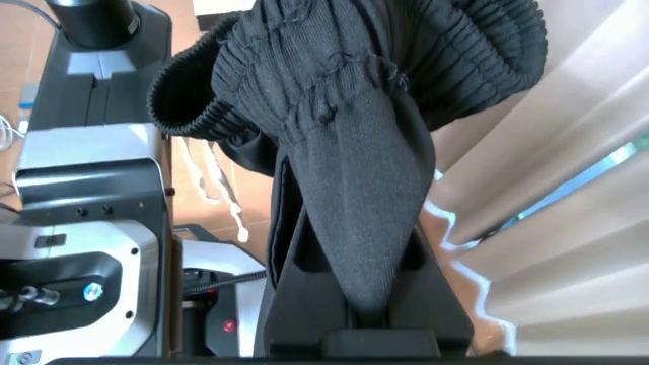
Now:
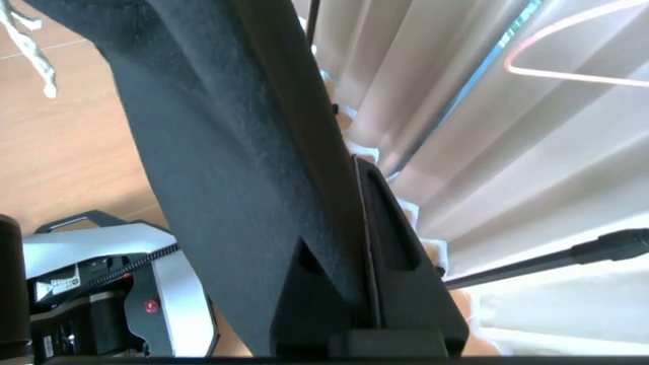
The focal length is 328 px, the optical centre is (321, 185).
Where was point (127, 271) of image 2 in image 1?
[213, 287]
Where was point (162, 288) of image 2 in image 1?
[240, 311]
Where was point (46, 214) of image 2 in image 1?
hidden
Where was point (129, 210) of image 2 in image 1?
[216, 226]
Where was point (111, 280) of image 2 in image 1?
[197, 292]
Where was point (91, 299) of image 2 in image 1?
[180, 305]
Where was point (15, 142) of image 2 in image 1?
hidden
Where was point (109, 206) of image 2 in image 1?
[202, 220]
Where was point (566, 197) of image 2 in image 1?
out of view
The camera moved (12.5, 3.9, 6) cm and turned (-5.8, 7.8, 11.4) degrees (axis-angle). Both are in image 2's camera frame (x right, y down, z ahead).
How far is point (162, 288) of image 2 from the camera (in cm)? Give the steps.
Match in image 1: (240, 311)
Lens distortion: small
Without the rotation = (240, 311) rotated by (5.8, -7.8, -11.4) degrees = (219, 296)
Disparity in x = 219 − 162 = 57 px
Pixels from centre = 219 − 321 = -102 px
Depth = (focal length × move right − pixels from centre × move ahead) / disparity = (328 × 12.5 − (-102) × 6) / 57 = (4100 − (-612)) / 57 = 4712 / 57 = 82.7 cm
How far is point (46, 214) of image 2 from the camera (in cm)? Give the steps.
Match in image 1: hidden, so can't triangulate
Depth by eye ≈ 104.3 cm
